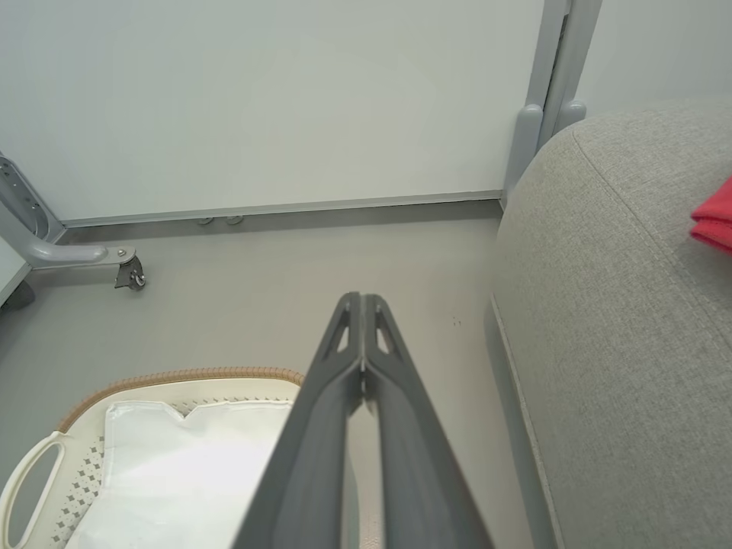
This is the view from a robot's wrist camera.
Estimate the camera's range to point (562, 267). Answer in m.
0.313 metres
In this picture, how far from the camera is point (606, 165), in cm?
31.4 centimetres
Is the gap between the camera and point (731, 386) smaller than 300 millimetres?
yes
